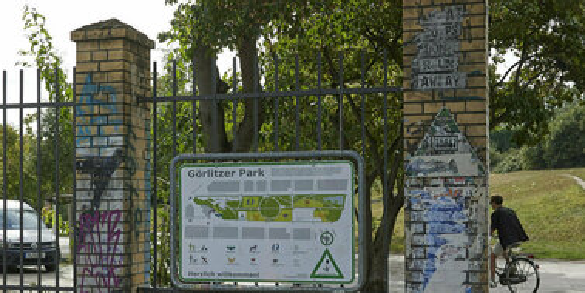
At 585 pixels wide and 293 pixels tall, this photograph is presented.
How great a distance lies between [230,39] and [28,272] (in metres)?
8.28

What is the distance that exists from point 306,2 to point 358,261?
4.95 metres

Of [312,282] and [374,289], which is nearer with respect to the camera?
[312,282]

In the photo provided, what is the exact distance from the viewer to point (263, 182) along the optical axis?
529cm

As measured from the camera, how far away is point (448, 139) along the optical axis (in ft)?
16.2

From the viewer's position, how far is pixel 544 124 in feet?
51.4

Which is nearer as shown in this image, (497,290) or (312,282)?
(312,282)

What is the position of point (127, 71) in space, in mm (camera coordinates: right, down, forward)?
(-1172, -528, 5520)

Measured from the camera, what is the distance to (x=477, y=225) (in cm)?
486

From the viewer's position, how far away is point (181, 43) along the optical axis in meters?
10.1

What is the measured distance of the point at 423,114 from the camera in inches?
197

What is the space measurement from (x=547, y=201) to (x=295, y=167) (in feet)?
119

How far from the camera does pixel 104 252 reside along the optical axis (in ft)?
17.8

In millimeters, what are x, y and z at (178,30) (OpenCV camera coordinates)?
(-1555, -1568, 10643)

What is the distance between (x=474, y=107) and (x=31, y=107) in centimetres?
315

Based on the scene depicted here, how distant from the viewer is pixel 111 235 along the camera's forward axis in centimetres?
542

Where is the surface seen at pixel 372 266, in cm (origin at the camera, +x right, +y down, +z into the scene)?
(137, 206, 1341)

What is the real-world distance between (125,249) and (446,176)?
224 cm

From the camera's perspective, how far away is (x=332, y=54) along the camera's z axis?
14.0 m

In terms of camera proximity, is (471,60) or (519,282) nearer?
(471,60)

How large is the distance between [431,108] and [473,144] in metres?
0.34

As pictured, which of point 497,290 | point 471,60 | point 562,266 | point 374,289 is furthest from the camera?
point 562,266

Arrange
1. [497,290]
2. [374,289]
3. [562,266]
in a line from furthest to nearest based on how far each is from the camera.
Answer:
[562,266] → [497,290] → [374,289]
